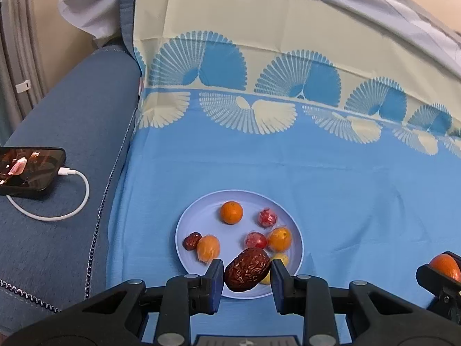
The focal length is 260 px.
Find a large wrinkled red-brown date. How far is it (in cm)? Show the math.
Position in the image: (249, 267)
Edge pixels: (228, 287), (265, 252)
Span in the image = √((265 − 228)² + (287 − 252)²) = 51 px
Actual span ≈ 3.0 cm
Distance = focal length × actual span ÷ span in the image = 260 × 3.0 ÷ 51 = 15.3 cm
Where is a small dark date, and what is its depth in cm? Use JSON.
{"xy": [189, 243], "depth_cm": 37.2}
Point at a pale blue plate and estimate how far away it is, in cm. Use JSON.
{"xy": [201, 217], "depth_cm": 42.3}
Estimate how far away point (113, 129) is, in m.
0.420
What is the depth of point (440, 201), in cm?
57.1
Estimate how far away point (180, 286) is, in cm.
9.2
